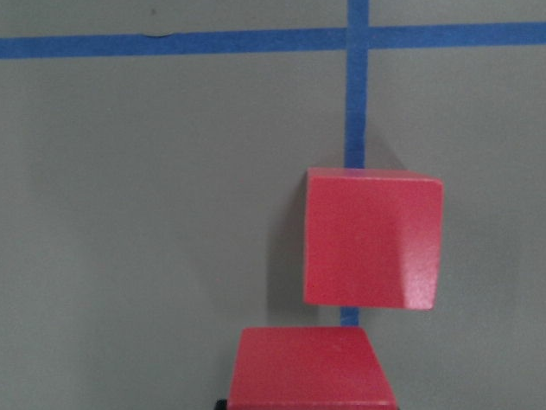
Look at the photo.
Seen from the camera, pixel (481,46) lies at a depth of 18.4 cm.
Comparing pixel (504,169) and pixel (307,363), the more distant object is pixel (504,169).
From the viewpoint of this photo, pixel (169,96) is 19.6 cm away.
